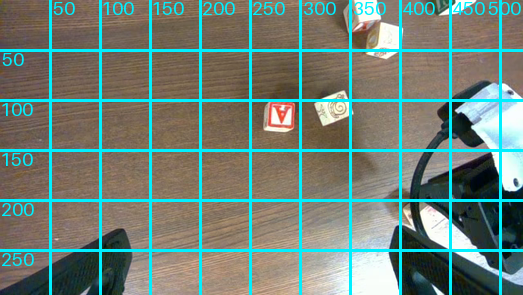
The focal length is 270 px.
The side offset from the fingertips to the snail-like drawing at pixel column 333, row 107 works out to 82 millimeters to the right.
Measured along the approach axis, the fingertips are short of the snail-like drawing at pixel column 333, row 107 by 223 millimeters.
